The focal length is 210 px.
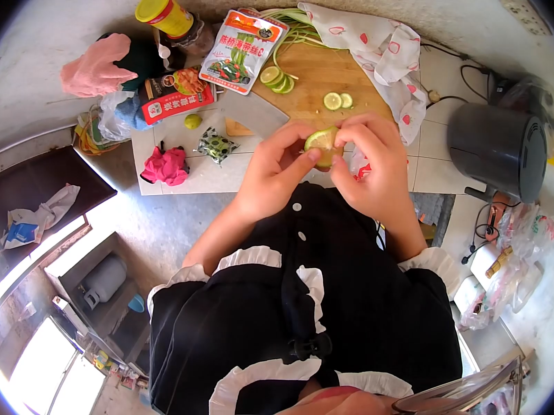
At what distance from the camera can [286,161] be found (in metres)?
0.243

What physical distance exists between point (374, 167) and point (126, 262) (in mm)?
2587

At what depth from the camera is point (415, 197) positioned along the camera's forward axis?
868 millimetres

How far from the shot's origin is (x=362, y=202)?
19.9cm

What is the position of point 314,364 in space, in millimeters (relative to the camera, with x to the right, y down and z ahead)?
(30, 132, 140)

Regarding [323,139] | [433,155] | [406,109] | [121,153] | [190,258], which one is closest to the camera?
[323,139]

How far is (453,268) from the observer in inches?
9.81

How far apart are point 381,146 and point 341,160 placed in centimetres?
5.0

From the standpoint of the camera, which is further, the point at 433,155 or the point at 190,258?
the point at 433,155

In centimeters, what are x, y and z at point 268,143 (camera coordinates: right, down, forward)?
(-0.8, -6.4, 20.6)

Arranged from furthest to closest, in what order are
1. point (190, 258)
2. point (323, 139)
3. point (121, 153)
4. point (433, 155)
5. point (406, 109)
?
point (121, 153)
point (433, 155)
point (406, 109)
point (190, 258)
point (323, 139)

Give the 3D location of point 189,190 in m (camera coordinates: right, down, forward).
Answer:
(-0.270, -0.054, 0.617)

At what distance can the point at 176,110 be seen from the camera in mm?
452

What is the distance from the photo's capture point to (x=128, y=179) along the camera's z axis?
157.1 centimetres

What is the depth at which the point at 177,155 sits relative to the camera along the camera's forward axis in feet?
1.770

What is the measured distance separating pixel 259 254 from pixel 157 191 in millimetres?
552

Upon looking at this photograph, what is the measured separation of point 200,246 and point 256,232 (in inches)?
3.40

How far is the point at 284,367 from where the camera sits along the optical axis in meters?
0.137

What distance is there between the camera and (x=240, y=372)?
13.2 centimetres

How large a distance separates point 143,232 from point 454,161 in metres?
2.291

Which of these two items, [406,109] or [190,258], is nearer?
[190,258]

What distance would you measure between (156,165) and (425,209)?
3.470 ft
